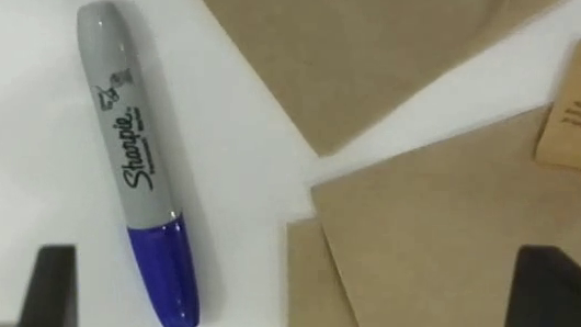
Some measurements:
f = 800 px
What depth would a depth sensor at the camera report for the marker at pixel (137, 165)? In cm, please.
29.9
Looking at this photo, what's the depth of point (52, 51)? In cm, please.
29.0
Tell me the distance from the viewpoint to point (500, 179). In cm, please.
33.5
Any idea how far the marker at pixel (137, 165) is from point (206, 54)? In cm, please.
4.9
Please verify whether the lens is less than 20 cm from point (150, 144). Yes or no?
No.
How much distance lies between point (52, 51) and point (500, 179), point to point? In cm, please.
18.1
dist point (439, 35) to point (150, 144)? In cm, please.
11.2
What's the straight distance from point (7, 288) over to point (561, 102)? In cm, please.
23.0
